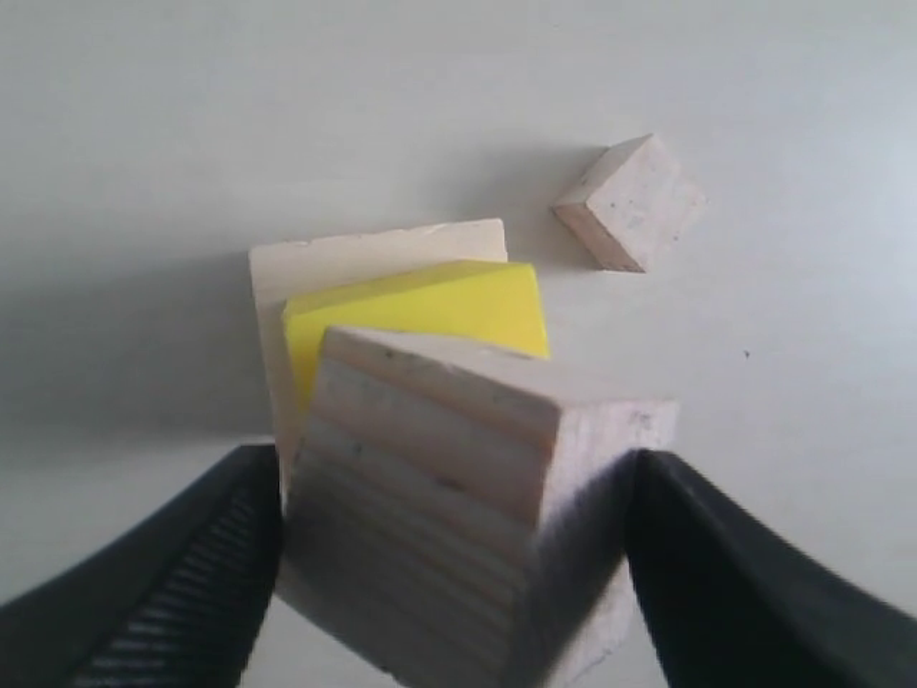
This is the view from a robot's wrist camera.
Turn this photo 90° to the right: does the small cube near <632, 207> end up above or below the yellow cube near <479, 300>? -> below
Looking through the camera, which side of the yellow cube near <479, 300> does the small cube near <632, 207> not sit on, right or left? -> left
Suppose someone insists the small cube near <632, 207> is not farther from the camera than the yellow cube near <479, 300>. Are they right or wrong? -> wrong
